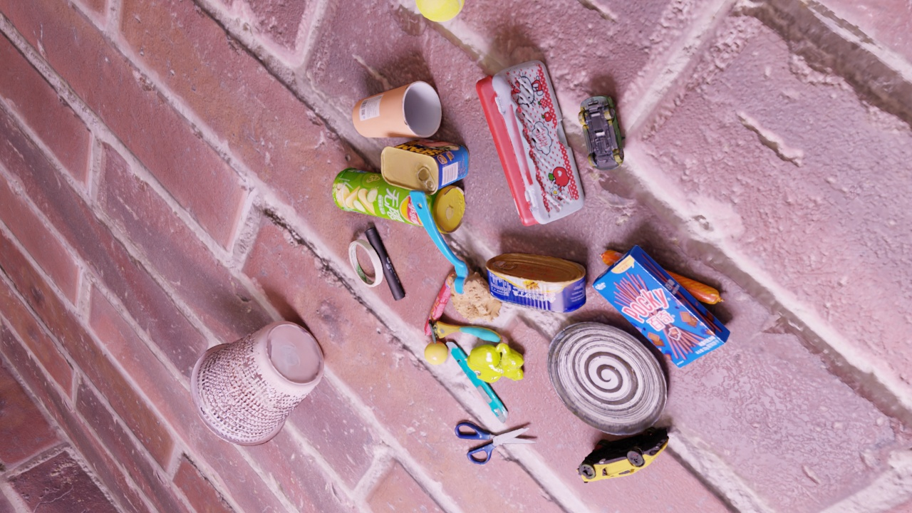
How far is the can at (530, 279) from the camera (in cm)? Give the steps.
Edges: (487, 273), (586, 291)
True size parallel to the image plane: about 13.9 cm
Size in pixels = sqrt((586 - 487)^2 + (291 - 273)^2) = 101 px
Focal length: about 650 px
Distance = focal length * true size / size in pixels = 650 * 13.9 / 101 = 89.5 cm
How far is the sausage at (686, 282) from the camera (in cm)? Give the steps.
Edges: (602, 253), (722, 300)
True size parallel to the image plane: about 16.4 cm
Size in pixels = sqrt((722 - 602)^2 + (300 - 253)^2) = 129 px
Distance = focal length * true size / size in pixels = 650 * 16.4 / 129 = 82.6 cm
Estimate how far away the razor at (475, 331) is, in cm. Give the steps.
Edges: (430, 331), (499, 334)
True size parallel to the image plane: about 11.1 cm
Size in pixels = sqrt((499 - 430)^2 + (334 - 331)^2) = 69 px
Distance = focal length * true size / size in pixels = 650 * 11.1 / 69 = 104.6 cm
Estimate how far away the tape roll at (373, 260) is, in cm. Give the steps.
Edges: (354, 240), (377, 286)
True size parallel to the image plane: about 8.8 cm
Size in pixels = sqrt((377 - 354)^2 + (286 - 240)^2) = 51 px
Distance = focal length * true size / size in pixels = 650 * 8.8 / 51 = 112.2 cm
